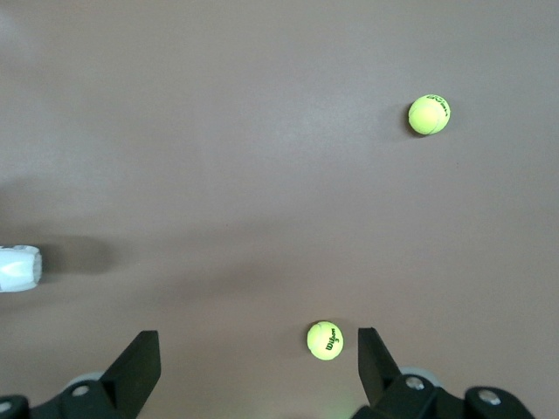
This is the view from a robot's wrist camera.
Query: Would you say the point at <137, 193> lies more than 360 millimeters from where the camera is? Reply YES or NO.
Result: YES.
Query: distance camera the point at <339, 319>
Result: 674 millimeters.
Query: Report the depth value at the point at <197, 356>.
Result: 686 millimeters.
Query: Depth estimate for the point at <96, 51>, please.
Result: 599 millimeters.
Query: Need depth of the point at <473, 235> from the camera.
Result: 649 millimeters.
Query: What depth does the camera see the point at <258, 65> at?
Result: 603 millimeters.
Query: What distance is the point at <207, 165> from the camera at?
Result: 630 millimeters.
